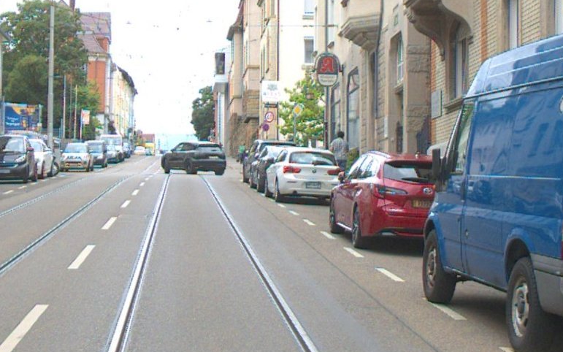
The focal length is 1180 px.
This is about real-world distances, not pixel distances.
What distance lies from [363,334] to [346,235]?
10727 millimetres

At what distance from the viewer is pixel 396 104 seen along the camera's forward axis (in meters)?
34.8

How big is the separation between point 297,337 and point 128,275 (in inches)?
177

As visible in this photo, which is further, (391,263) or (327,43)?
(327,43)

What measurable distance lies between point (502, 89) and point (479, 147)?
0.71 m

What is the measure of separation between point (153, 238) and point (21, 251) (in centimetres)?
302

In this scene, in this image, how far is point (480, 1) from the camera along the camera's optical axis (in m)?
24.7

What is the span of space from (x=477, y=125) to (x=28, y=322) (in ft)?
14.2

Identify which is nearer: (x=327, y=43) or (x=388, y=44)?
(x=388, y=44)

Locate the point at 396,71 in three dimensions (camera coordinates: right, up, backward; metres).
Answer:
(3.37, 2.93, -34.83)

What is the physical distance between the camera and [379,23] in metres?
36.2

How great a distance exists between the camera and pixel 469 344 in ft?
30.6

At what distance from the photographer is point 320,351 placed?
8803 mm

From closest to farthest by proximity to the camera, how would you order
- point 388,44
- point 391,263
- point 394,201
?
1. point 391,263
2. point 394,201
3. point 388,44

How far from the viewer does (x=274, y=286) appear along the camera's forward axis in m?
12.7

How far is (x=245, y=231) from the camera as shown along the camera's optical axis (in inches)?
793

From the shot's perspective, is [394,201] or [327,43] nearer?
[394,201]

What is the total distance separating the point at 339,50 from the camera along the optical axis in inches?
1792

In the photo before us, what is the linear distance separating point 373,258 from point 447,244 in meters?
4.81

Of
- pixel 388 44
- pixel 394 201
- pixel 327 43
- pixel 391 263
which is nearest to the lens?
pixel 391 263

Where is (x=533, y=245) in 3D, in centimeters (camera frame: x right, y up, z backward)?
(195, -51, -931)

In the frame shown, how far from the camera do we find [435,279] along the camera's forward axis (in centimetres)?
1211

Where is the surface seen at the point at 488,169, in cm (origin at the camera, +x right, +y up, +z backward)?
(176, 6, -1022)
